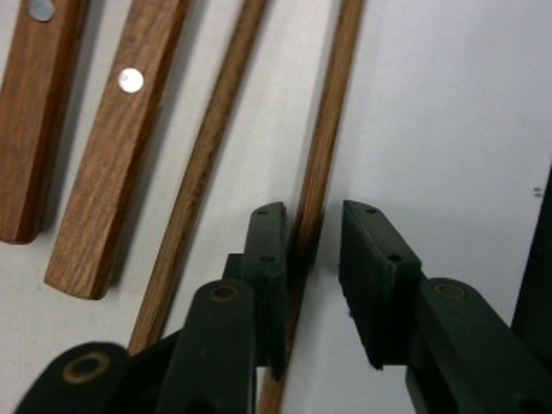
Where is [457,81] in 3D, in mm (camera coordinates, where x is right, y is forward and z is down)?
(51, 104, -35)

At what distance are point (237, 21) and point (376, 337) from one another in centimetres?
8.8

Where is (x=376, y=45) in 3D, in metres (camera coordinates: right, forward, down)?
(0.028, 0.103, -0.045)

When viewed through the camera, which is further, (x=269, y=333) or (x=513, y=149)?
(x=513, y=149)

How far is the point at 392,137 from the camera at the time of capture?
106 millimetres

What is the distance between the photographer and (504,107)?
104 millimetres

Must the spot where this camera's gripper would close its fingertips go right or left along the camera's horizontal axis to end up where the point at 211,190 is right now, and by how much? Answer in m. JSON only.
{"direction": "left", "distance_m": 0.030}

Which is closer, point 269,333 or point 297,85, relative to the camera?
point 269,333

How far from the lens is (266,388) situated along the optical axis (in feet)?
0.376

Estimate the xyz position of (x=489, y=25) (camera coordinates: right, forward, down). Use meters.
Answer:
(0.059, 0.102, -0.050)

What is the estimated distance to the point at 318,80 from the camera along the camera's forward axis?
0.343ft

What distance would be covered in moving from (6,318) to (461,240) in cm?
14.0

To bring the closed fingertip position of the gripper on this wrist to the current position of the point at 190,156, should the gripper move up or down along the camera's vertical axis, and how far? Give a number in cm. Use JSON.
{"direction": "up", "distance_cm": 2.2}

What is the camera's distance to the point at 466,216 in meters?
0.108

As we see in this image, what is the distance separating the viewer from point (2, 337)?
0.117m

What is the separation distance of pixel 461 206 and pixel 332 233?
3.9 cm

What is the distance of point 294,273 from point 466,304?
5.3 centimetres

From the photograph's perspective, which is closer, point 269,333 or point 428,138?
point 269,333

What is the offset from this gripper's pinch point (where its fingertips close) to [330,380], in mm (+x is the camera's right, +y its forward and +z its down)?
(5, 3, 46)

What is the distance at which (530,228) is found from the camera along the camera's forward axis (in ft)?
0.355

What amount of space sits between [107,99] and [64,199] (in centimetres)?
3.5

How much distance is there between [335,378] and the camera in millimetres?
116

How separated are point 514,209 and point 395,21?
0.064 m

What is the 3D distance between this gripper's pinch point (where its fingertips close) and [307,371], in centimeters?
4.4

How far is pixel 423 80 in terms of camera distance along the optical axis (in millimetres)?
104
